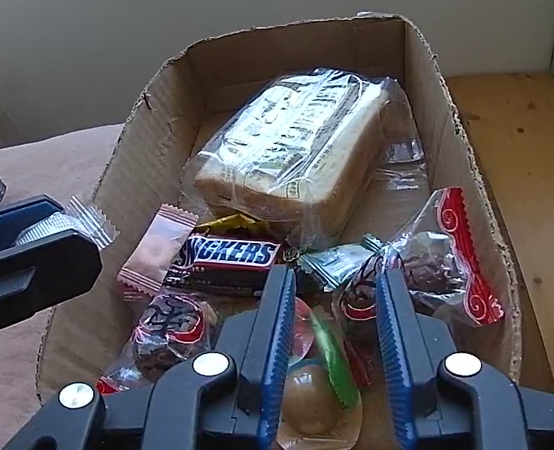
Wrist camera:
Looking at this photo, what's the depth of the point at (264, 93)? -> ~26.7 centimetres.
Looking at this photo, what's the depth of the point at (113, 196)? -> ~21.8 centimetres.
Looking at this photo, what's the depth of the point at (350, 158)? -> ~21.6 centimetres.
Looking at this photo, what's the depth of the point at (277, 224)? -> ~21.6 centimetres.
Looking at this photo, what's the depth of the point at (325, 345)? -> ~17.6 centimetres.
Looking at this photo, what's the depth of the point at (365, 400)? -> ~17.1 centimetres.
